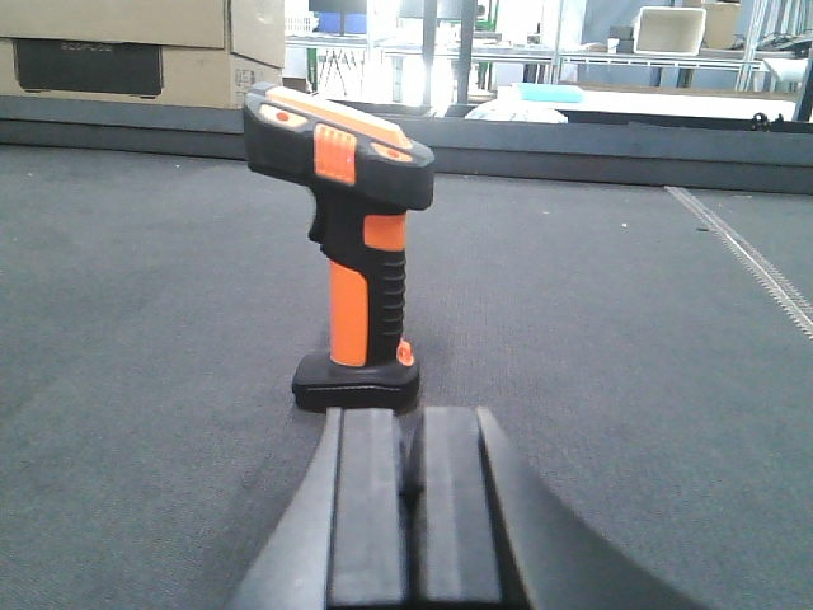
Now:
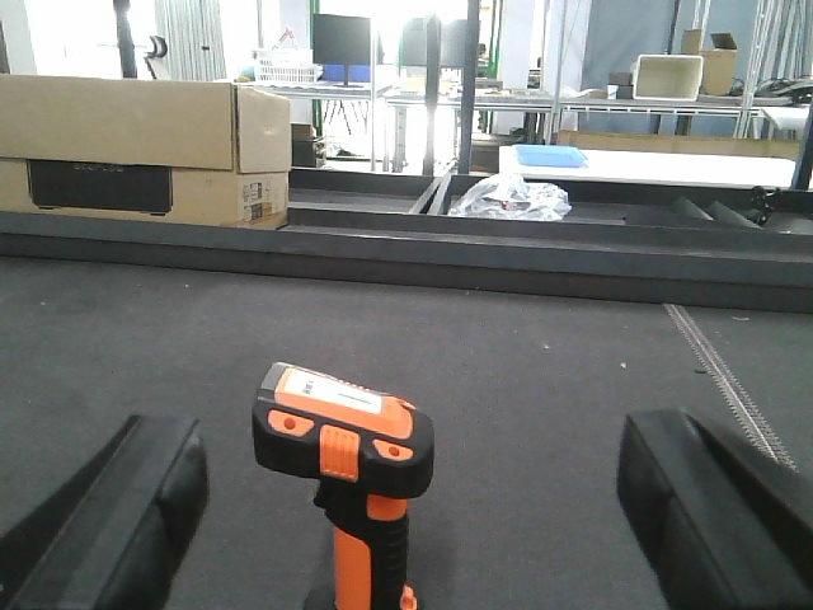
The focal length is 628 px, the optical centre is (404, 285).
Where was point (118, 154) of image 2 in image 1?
[107, 31]
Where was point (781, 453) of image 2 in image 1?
[787, 286]
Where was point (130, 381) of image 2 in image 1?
[119, 228]
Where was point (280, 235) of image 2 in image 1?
hidden
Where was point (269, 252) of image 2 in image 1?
hidden
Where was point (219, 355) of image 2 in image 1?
[211, 212]
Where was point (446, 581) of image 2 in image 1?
[443, 363]
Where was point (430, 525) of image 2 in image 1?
[427, 327]
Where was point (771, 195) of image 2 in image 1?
[773, 121]
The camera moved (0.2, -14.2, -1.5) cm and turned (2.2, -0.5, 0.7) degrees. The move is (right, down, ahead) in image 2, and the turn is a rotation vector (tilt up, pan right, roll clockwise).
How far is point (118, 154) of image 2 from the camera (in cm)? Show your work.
Same point in image 1: (107, 31)
Lens distortion: small
Corrected for the turn = (107, 31) rotated by (-2.2, 0.5, -0.7) degrees = (115, 63)
Parallax in y = 63 - 154 = -91 px
Pixels from centre = 63 - 285 = -222 px
Depth = (focal length · move down - pixels from centre · move ahead) / parallax = (628 · (-14.2) - (-222) · (-1.5)) / (-91) = (-8917.6 - 333) / (-91) = -9250.6 / (-91) = 101.7 cm
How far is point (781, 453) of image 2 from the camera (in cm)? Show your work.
Same point in image 1: (787, 286)
Lens distortion: small
Corrected for the turn = (787, 286) rotated by (-2.2, 0.5, -0.7) degrees = (795, 305)
Parallax in y = 305 - 453 = -148 px
Pixels from centre = 305 - 285 = 20 px
Depth = (focal length · move down - pixels from centre · move ahead) / parallax = (628 · (-14.2) - 20 · (-1.5)) / (-148) = (-8917.6 - (-30)) / (-148) = -8887.6 / (-148) = 60.1 cm
